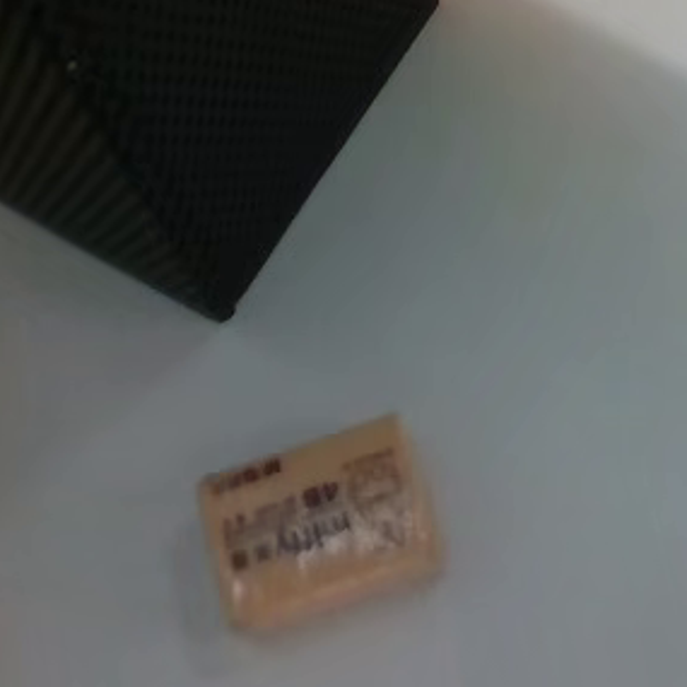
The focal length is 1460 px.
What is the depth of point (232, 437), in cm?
23.3
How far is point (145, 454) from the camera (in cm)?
23.3
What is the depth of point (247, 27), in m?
0.202
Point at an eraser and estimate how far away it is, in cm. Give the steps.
Pixel: (319, 524)
Edges: (215, 563), (430, 489)
Span in pixels = √((430 − 215)² + (563 − 489)²) = 227 px
Physical span ≈ 3.2 cm
Depth = focal length × physical span ÷ span in pixels = 1460 × 3.2 ÷ 227 = 20.6 cm
